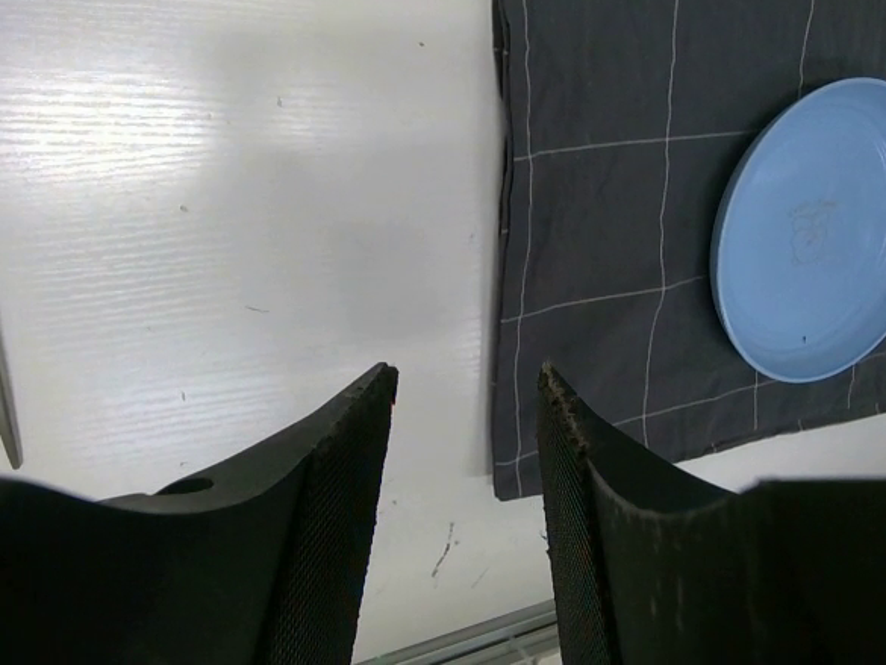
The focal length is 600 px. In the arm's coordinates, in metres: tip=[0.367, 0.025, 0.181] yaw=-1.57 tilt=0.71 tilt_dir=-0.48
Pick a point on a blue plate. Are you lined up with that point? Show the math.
Blue plate: at (829, 217)
Where the gripper would land if lowered straight down: (351, 257)
Gap right in the image ≈ 0.325 m
Gap up in the image ≈ 0.009 m
Image right, in the arm's axes = (cos(yaw), sin(yaw)) = (cos(-1.57), sin(-1.57)) = (0.001, -1.000)
Image up, in the arm's axes = (-sin(yaw), cos(yaw)) = (1.000, 0.001)
Move = gap right × image right + gap up × image up = 0.325 × (0.001, -1.000) + 0.009 × (1.000, 0.001) = (0.009, -0.325) m
New position = tip + move = (0.367, 0.025) + (0.009, -0.325) = (0.376, -0.300) m
Length of the move = √(0.009² + (-0.325)²) = 0.325 m
Lined up (within 0.02 m)? 0.325 ≥ 0.02, so no
